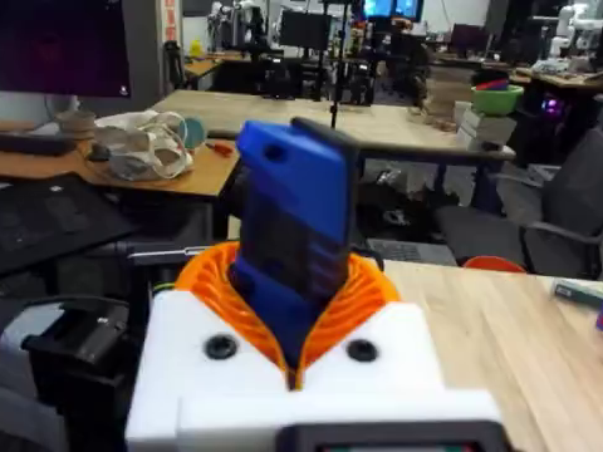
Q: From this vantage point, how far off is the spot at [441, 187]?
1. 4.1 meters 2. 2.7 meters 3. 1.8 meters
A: 2
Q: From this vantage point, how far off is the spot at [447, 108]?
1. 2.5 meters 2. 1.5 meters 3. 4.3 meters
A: 1
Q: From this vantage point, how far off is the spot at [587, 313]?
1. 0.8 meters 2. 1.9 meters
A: 1
